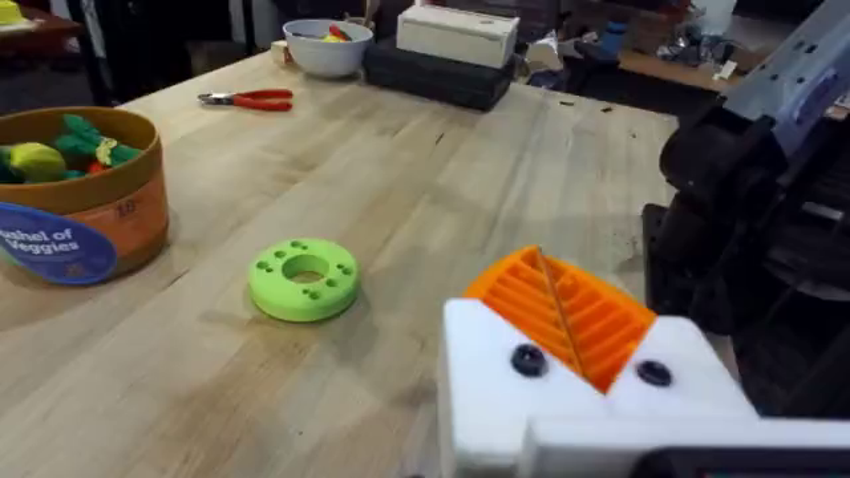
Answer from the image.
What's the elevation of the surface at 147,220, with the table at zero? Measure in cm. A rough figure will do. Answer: around 4 centimetres
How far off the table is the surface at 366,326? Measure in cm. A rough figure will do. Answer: around 0 centimetres
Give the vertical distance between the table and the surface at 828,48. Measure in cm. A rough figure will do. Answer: around 22 centimetres
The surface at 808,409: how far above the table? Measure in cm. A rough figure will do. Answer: around 8 centimetres
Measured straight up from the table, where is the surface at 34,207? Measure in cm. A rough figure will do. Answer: around 8 centimetres
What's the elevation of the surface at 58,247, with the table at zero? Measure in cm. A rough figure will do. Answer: around 5 centimetres
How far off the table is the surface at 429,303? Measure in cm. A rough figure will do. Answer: around 0 centimetres
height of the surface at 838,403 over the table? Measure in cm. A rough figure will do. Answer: around 9 centimetres
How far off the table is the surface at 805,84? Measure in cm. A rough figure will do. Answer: around 19 centimetres
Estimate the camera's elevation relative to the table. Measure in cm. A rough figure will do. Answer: around 28 centimetres
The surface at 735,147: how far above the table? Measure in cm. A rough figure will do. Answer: around 14 centimetres
